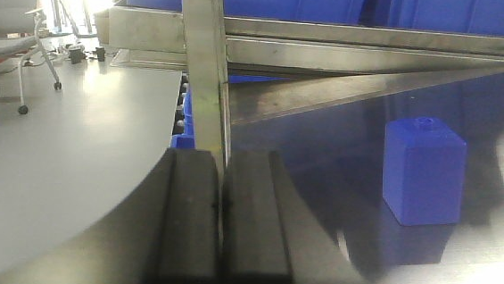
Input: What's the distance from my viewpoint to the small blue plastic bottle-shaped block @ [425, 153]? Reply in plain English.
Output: The range from the camera to the small blue plastic bottle-shaped block @ [425, 153] is 0.321 m.
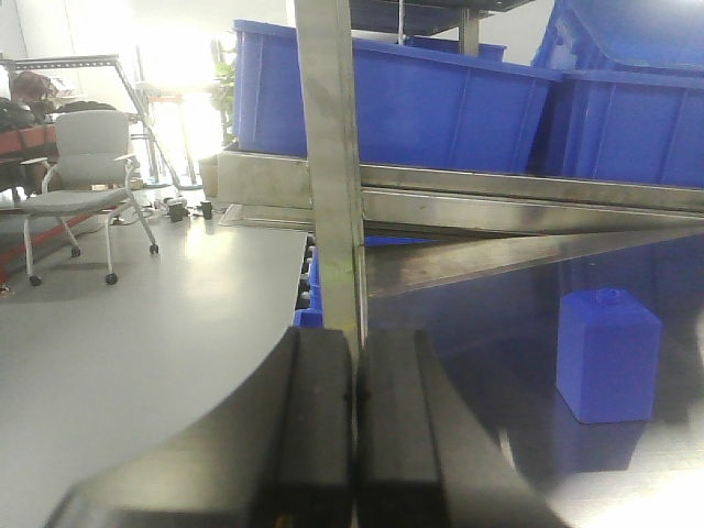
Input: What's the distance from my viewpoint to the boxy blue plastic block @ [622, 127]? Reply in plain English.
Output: The range from the camera to the boxy blue plastic block @ [622, 127] is 0.751 m.
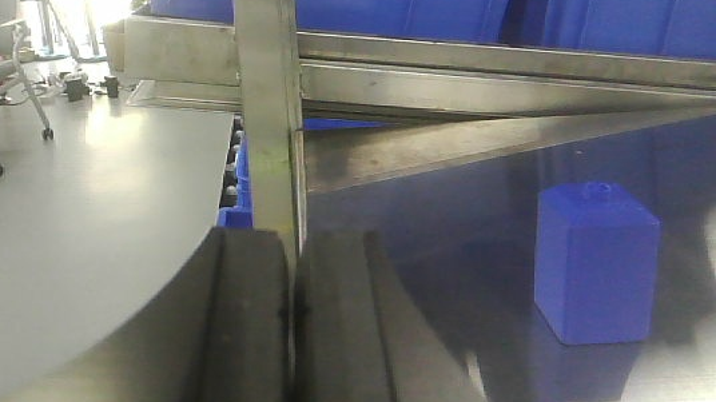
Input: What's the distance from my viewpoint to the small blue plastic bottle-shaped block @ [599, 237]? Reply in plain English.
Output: The range from the camera to the small blue plastic bottle-shaped block @ [599, 237] is 0.318 m.
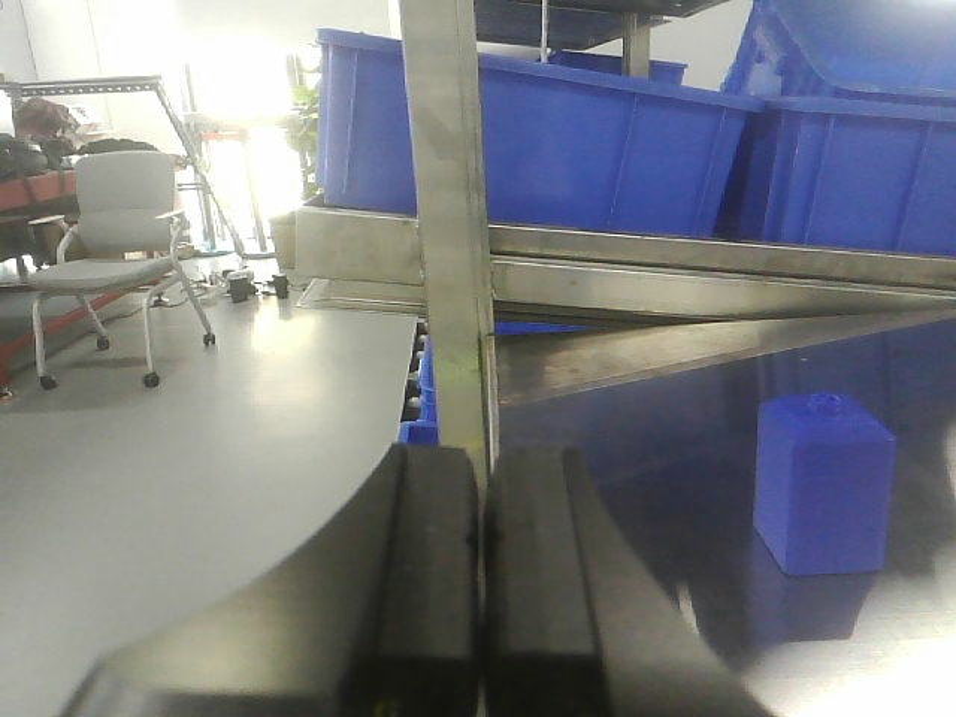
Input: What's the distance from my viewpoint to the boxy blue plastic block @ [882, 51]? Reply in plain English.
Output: The range from the camera to the boxy blue plastic block @ [882, 51] is 1.018 m.
